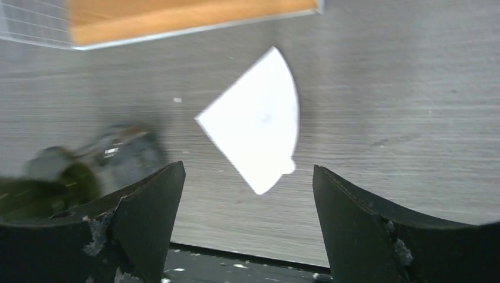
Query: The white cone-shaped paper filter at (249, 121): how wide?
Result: Around 0.104 metres
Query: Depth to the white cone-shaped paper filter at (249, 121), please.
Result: Around 0.279 metres
